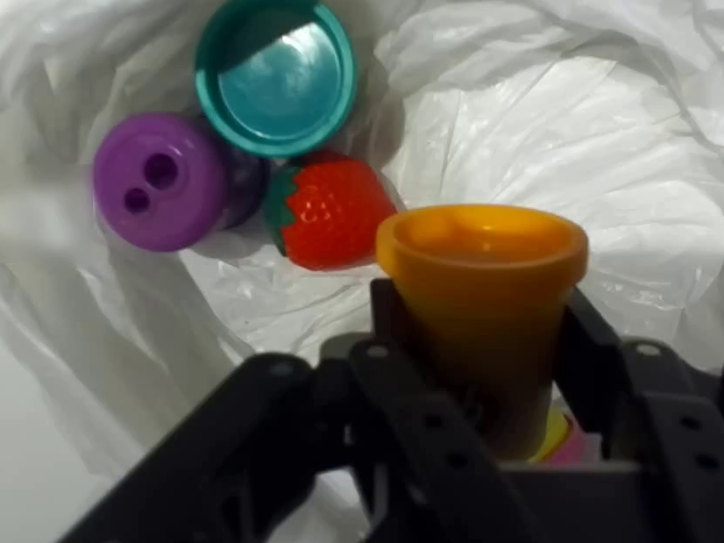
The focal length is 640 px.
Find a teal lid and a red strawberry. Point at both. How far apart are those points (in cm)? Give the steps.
Teal lid: at (275, 61), depth ≈ 19.8 cm
Red strawberry: at (326, 206), depth ≈ 21.3 cm
Difference across the image ≈ 4.6 cm
Depth difference = 21.3 - 19.8 = 1.5 cm
Total distance = √(difference across the image² + depth difference²) = √(4.6² + 1.5²) = 4.8 cm
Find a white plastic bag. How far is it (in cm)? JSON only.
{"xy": [642, 68], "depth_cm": 22.7}
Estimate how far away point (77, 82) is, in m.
0.215
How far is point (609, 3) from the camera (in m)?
0.199
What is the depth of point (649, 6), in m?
0.198
